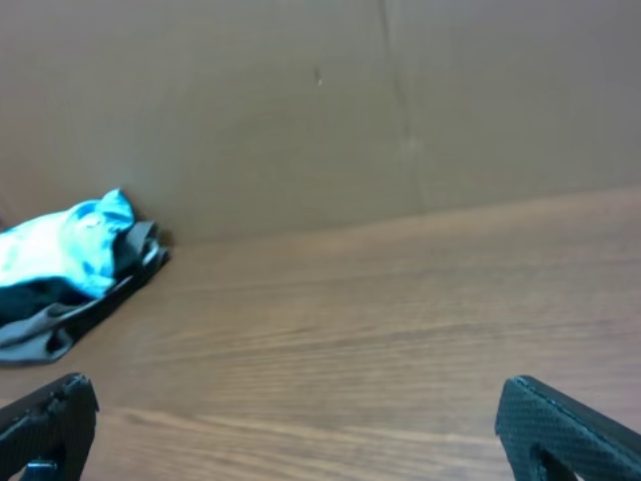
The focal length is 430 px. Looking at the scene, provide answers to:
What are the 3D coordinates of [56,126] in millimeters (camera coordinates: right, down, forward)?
(-463, -201, 730)

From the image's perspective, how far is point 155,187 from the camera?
74.2cm

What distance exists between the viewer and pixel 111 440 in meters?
0.39

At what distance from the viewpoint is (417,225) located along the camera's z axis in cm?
60.8

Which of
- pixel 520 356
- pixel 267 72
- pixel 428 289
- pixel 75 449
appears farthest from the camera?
pixel 267 72

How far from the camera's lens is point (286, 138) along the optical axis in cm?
63.3

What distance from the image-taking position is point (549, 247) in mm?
472

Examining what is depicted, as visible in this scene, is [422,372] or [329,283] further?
[329,283]

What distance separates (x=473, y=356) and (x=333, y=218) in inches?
13.98

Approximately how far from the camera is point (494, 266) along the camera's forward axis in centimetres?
46.9

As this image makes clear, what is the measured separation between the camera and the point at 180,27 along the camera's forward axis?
593 millimetres

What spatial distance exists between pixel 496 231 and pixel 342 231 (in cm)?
21.9

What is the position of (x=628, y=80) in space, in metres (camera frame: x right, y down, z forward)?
(0.339, -0.176, 0.492)

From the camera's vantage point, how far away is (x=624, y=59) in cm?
48.4

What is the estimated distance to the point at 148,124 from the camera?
2.238 ft

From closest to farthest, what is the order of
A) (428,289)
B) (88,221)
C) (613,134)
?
(428,289), (613,134), (88,221)

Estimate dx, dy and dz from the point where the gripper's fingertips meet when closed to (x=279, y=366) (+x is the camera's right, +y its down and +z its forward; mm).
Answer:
(-34, 87, 321)

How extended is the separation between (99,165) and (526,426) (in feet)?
2.66

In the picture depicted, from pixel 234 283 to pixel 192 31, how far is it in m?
0.36

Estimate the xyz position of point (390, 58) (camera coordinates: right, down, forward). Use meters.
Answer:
(0.087, -0.228, 0.546)

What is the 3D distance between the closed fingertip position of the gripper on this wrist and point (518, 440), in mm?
46

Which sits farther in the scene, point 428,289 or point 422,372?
point 428,289

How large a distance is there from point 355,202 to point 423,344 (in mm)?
304

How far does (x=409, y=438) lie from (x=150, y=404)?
10.01 inches

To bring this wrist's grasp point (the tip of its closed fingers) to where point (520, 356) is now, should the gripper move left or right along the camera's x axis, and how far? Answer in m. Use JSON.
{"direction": "right", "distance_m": 0.162}

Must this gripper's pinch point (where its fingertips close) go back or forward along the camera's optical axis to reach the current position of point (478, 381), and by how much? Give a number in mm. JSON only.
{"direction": "forward", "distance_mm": 242}

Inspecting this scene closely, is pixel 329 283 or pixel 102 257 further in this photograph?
pixel 102 257
